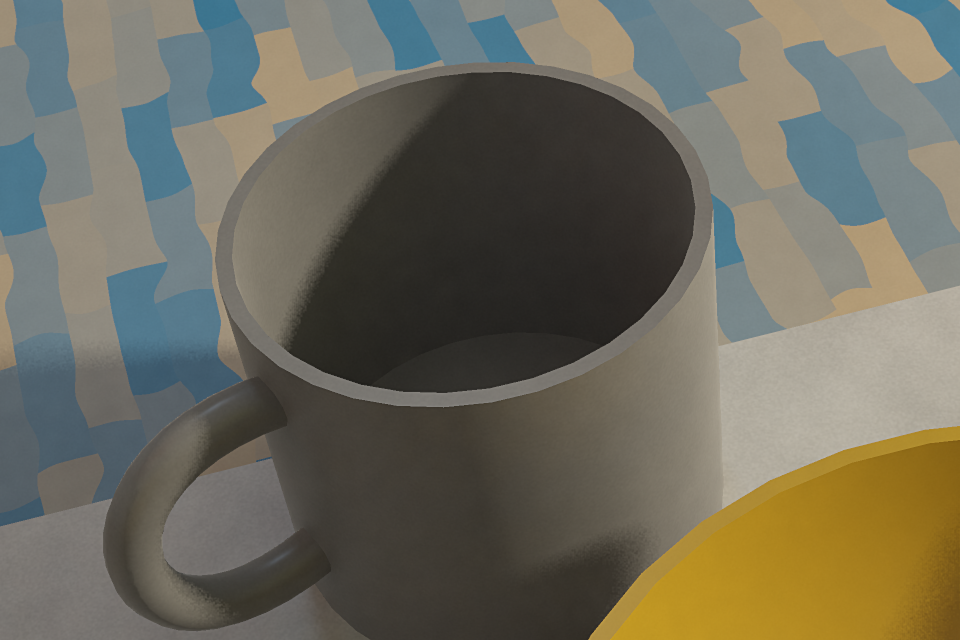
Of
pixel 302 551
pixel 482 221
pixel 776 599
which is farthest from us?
pixel 482 221

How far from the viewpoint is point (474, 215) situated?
37.3 centimetres

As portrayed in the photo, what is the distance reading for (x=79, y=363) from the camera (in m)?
0.413

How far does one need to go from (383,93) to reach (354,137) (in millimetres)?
10

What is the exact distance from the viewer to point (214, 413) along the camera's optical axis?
30.5cm

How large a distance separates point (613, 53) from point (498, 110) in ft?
0.401

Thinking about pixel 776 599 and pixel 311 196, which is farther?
pixel 311 196

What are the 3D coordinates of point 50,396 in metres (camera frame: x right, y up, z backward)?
(-0.095, -0.017, -0.407)

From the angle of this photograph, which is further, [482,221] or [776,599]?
[482,221]

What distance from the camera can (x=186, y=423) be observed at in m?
0.304

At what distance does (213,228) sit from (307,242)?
90mm

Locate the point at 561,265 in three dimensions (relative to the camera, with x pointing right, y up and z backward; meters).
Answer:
(0.017, 0.011, -0.380)

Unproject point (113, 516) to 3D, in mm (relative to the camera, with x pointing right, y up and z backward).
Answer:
(-61, -33, -306)

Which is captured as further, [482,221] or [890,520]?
[482,221]

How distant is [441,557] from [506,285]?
0.085 metres

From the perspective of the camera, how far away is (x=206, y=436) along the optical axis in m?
0.304

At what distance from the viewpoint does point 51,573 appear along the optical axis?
0.372 meters

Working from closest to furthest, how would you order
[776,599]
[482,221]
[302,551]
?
[776,599]
[302,551]
[482,221]

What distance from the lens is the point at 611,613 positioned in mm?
288

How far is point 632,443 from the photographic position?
0.309m

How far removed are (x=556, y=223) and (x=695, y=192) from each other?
5.9 centimetres

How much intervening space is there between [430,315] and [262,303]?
0.188 ft

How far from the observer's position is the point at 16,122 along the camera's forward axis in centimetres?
47.7
